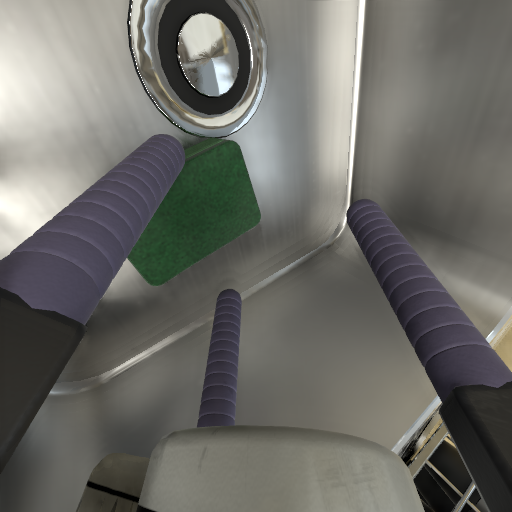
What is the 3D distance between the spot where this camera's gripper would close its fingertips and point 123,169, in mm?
79

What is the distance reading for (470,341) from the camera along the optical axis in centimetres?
6.2

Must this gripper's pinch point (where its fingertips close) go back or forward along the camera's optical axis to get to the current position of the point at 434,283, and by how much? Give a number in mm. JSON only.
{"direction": "back", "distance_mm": 62}

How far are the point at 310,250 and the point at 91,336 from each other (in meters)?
0.232

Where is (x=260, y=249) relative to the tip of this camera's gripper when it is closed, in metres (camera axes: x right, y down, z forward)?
(0.005, 0.010, 0.113)

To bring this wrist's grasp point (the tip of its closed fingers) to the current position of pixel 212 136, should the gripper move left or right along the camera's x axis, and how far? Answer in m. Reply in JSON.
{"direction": "left", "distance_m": 0.030}

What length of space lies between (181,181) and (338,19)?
0.181 m

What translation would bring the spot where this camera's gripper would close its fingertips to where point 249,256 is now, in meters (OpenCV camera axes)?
(-0.006, 0.017, 0.109)

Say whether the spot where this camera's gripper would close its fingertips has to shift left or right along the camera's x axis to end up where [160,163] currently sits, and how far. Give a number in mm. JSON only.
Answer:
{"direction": "left", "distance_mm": 32}

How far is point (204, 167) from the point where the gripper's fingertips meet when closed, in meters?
0.050

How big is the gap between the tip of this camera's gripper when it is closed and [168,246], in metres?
0.059

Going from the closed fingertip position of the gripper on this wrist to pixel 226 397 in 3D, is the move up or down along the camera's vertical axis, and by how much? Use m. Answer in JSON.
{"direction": "down", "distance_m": 0.082}

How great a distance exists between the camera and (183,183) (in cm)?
14.8

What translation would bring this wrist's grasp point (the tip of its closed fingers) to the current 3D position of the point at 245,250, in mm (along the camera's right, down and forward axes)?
(-9, 11, 102)

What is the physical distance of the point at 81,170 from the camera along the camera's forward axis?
14.5 centimetres

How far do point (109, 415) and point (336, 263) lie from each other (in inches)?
10.15

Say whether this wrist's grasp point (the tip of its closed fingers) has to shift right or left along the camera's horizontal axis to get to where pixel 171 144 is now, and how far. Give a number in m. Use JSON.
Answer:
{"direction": "left", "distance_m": 0.032}

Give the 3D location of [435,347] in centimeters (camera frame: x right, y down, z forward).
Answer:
(4.7, 2.4, 6.5)

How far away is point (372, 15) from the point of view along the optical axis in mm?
196

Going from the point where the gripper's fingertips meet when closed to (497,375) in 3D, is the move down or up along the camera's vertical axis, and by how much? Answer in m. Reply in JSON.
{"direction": "down", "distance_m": 0.043}
